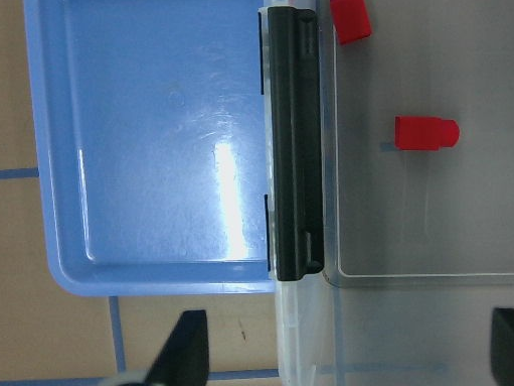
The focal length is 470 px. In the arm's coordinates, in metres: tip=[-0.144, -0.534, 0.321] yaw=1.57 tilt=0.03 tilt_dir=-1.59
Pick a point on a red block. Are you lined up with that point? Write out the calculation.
Red block: pixel (417, 133)
Where the gripper would land: (338, 169)
Gap right in the picture: about 0.075 m
Gap up in the picture: about 0.039 m
Picture right, in the arm's axes = (cos(yaw), sin(yaw)) = (cos(1.57), sin(1.57)) = (0.001, 1.000)
Picture up, in the arm's axes = (-sin(yaw), cos(yaw)) = (-1.000, 0.001)
Move = gap right * picture right + gap up * picture up = 0.075 * (0.001, 1.000) + 0.039 * (-1.000, 0.001) = (-0.039, 0.075) m
New position = tip + move = (-0.144, -0.534) + (-0.039, 0.075) = (-0.183, -0.459) m
Length of the move = sqrt((-0.039)^2 + 0.075^2) = 0.085 m
Lined up (within 0.02 m)? 0.085 >= 0.02, so no
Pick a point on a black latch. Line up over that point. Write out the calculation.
Black latch: pixel (292, 27)
Where the gripper would land: (338, 169)
Gap right in the picture: about -0.031 m
Gap up in the picture: about 0.118 m
Picture right, in the arm's axes = (cos(yaw), sin(yaw)) = (cos(1.57), sin(1.57)) = (0.001, 1.000)
Picture up, in the arm's axes = (-sin(yaw), cos(yaw)) = (-1.000, 0.001)
Move = gap right * picture right + gap up * picture up = -0.031 * (0.001, 1.000) + 0.118 * (-1.000, 0.001) = (-0.118, -0.031) m
New position = tip + move = (-0.144, -0.534) + (-0.118, -0.031) = (-0.262, -0.565) m
Length of the move = sqrt((-0.118)^2 + (-0.031)^2) = 0.122 m
Already lined up (within 0.02 m)? 0.122 >= 0.02, so no
